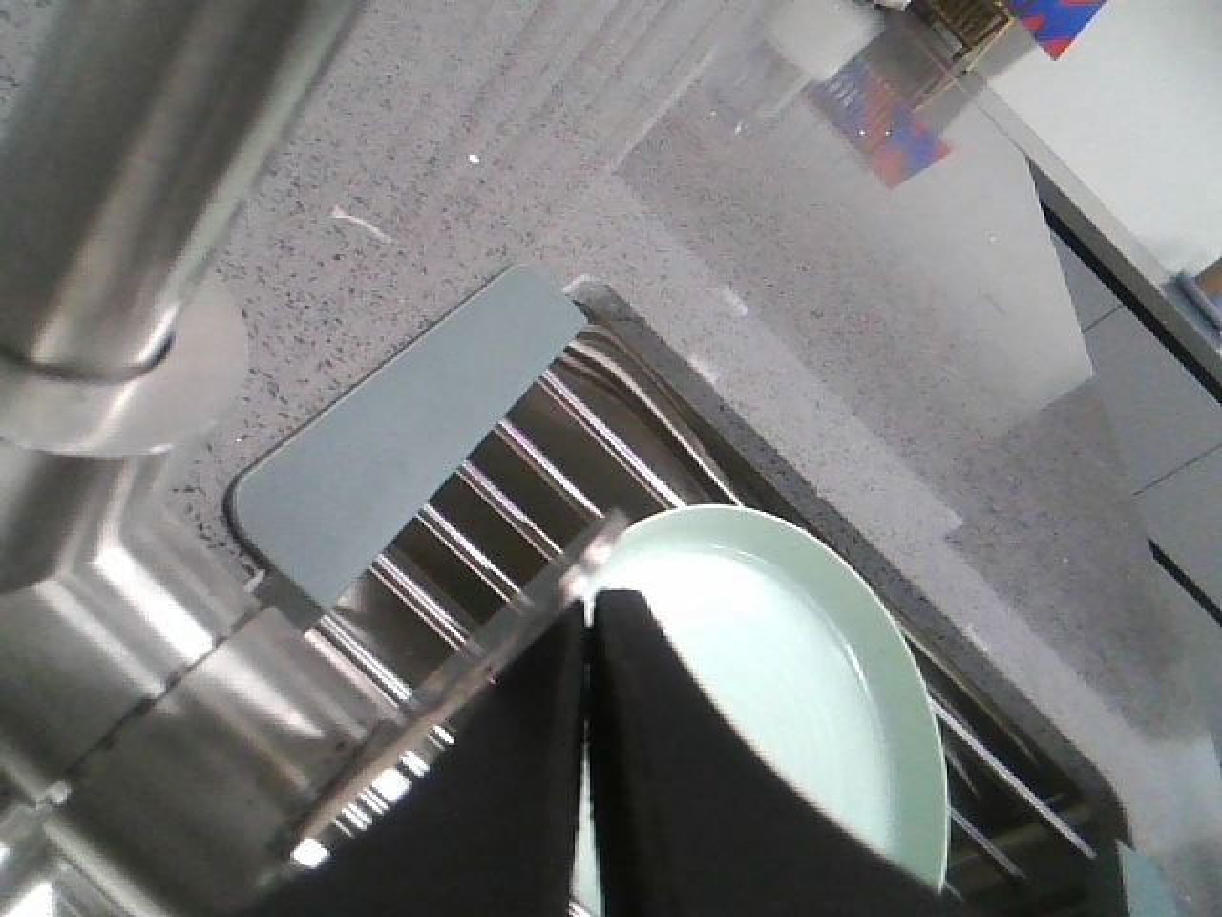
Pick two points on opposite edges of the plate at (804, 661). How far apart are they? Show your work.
Actual span ≈ 15.6 cm
Edges: (648, 519), (946, 790)
Span in the image = √((946 - 648)² + (790 - 519)²) = 403 px
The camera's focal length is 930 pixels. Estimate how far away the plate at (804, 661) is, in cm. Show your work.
Depth = focal length × actual span / span in the image = 930 × 15.6 / 403 = 36.0 cm
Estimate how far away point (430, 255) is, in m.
0.365
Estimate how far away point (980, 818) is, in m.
0.434
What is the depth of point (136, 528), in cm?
12.9
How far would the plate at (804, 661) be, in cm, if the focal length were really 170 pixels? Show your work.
Depth = focal length × actual span / span in the image = 170 × 15.6 / 403 = 6.6 cm
